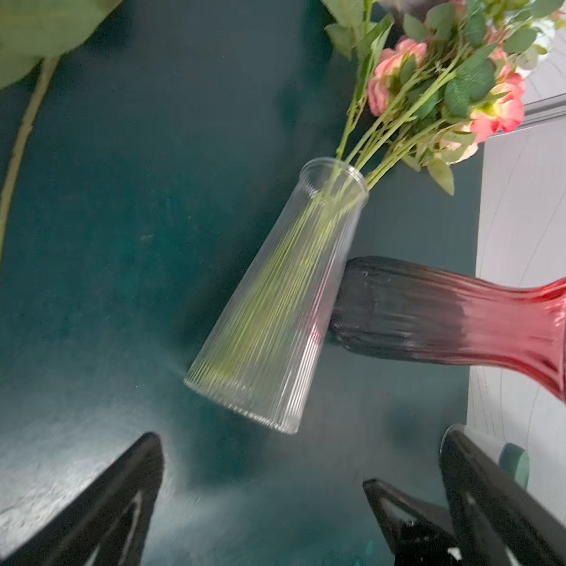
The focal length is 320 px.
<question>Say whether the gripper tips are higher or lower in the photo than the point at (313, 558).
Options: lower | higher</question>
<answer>higher</answer>
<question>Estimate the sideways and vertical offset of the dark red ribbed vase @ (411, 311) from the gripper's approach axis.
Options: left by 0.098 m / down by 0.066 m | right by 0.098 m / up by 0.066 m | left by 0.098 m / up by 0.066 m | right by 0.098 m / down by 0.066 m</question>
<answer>right by 0.098 m / down by 0.066 m</answer>
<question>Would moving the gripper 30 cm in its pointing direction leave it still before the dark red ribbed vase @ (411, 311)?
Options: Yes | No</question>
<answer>No</answer>
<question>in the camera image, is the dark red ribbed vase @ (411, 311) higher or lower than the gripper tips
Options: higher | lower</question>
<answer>higher</answer>
